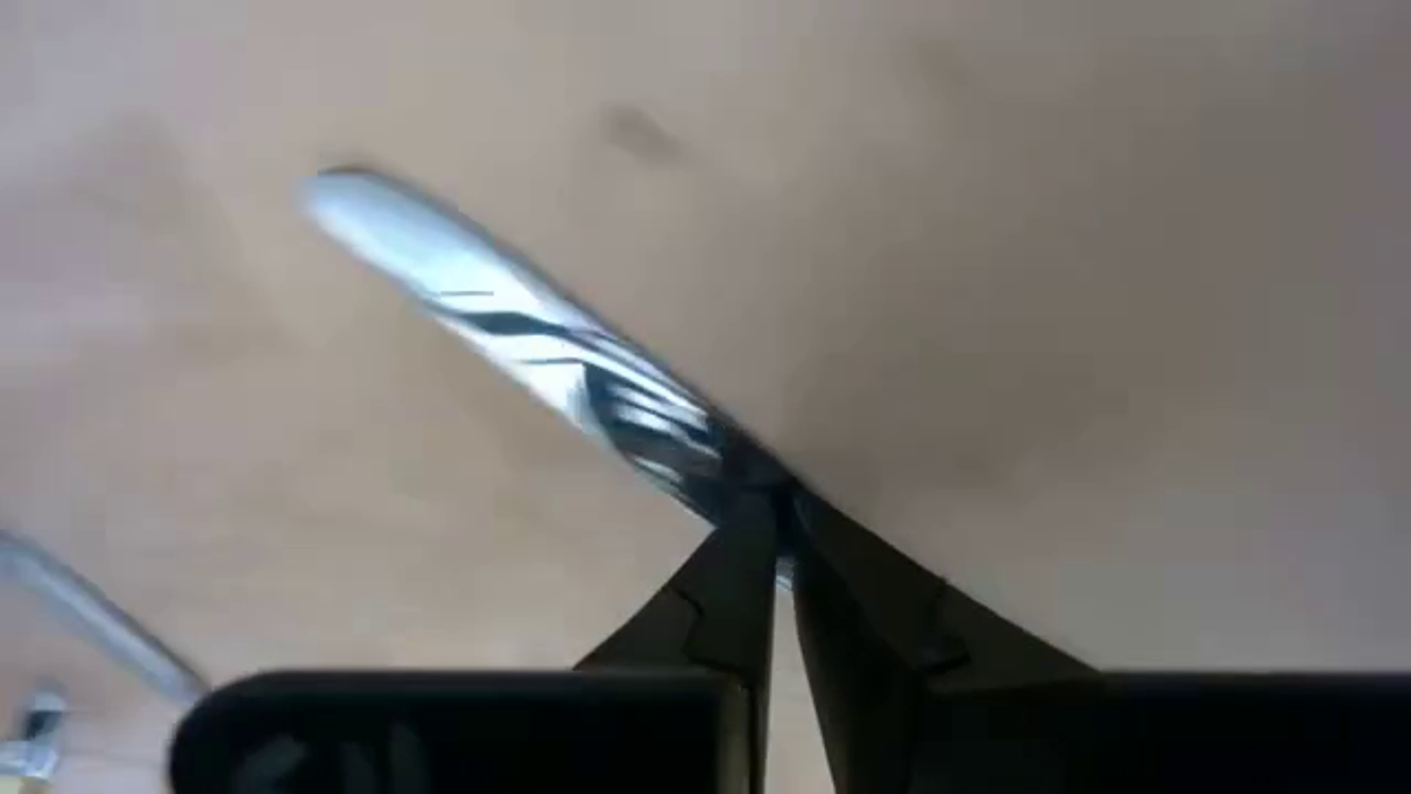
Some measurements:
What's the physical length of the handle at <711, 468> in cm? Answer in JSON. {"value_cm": 8.8}
